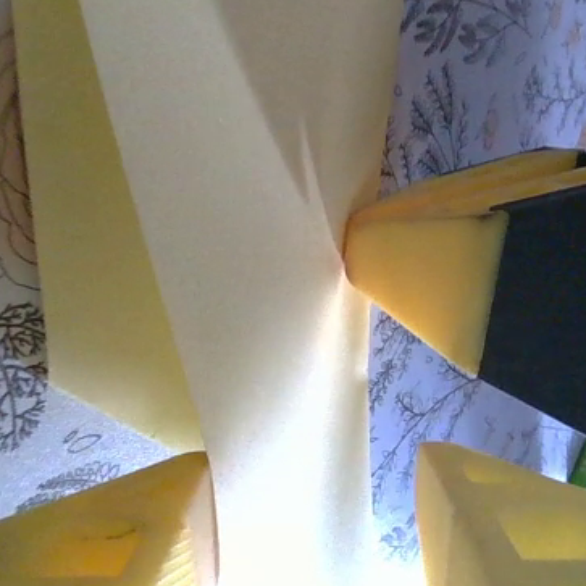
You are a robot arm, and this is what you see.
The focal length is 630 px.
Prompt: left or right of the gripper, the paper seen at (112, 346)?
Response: left

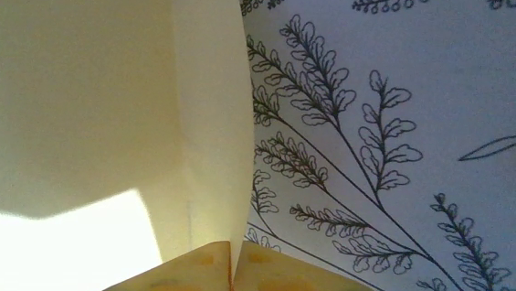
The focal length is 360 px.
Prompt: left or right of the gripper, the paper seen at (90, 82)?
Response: left

